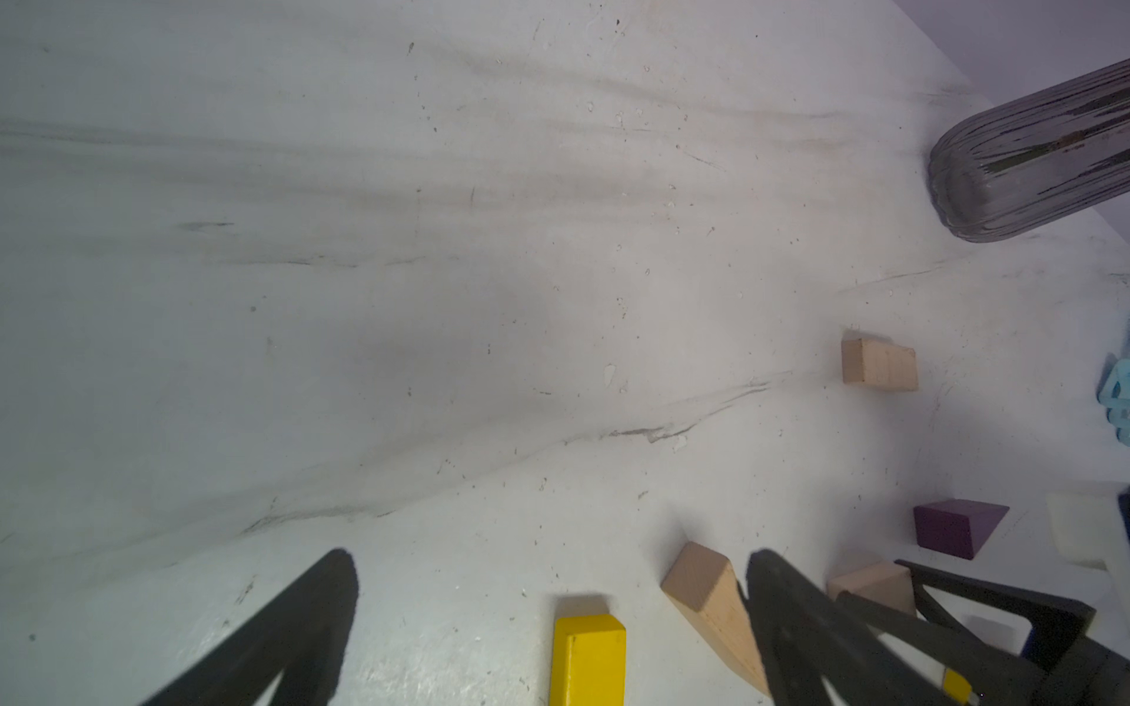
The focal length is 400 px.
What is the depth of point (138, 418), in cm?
13.5
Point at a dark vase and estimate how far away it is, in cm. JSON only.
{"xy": [994, 192], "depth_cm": 33.3}
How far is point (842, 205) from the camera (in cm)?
29.3
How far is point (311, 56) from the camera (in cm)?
17.0
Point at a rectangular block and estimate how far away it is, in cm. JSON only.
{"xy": [880, 363], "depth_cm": 26.5}
